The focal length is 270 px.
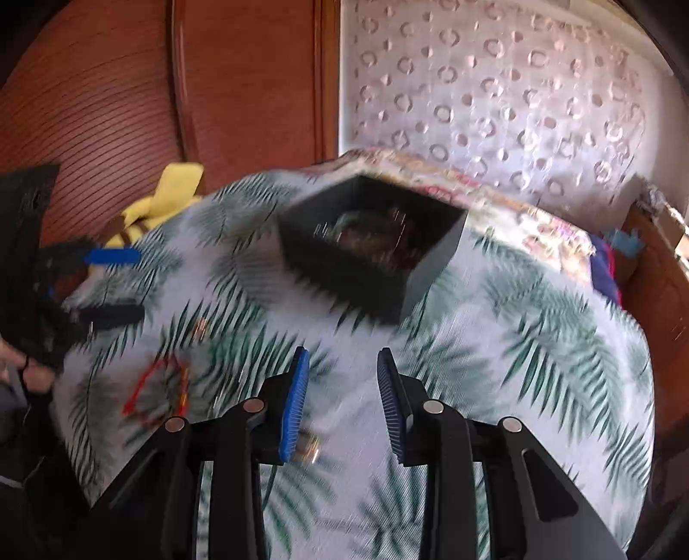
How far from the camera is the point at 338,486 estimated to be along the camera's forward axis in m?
0.122

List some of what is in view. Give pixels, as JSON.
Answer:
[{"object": "gold ring", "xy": [309, 448]}]

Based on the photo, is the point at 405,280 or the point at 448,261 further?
the point at 448,261

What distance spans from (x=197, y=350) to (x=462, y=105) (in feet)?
6.795

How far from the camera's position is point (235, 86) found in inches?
27.58

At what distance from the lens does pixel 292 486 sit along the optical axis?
0.121 meters

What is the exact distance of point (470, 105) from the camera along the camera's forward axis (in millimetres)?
1374

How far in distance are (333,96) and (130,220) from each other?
77.00 inches

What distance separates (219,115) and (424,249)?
0.917 meters

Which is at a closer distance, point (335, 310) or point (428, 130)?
point (335, 310)

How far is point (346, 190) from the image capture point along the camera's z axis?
27.0cm

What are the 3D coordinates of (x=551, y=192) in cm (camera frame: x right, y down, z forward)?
(151.7, -71.8, 138.7)

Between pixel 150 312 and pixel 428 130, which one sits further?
pixel 428 130

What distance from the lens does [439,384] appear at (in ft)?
0.547

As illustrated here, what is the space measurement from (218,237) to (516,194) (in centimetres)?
205.2

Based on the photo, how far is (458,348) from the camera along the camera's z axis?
186 millimetres

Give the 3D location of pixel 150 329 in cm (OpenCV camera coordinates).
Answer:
(-18.0, 3.6, 19.7)

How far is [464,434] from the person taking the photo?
62mm
